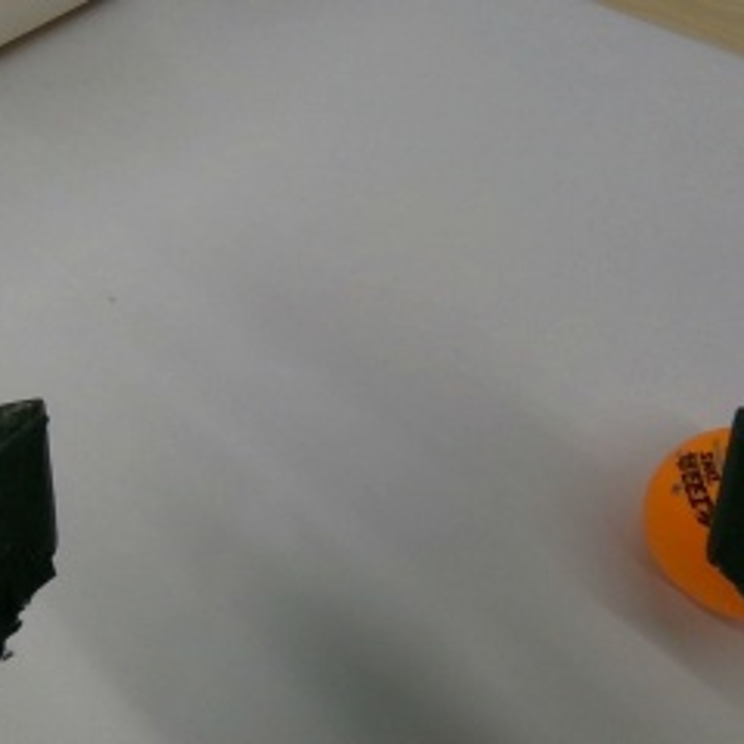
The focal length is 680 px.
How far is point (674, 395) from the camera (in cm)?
18.0
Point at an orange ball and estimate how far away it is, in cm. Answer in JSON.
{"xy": [692, 519], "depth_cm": 13.3}
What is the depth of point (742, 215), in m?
0.217
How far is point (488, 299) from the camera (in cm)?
19.9
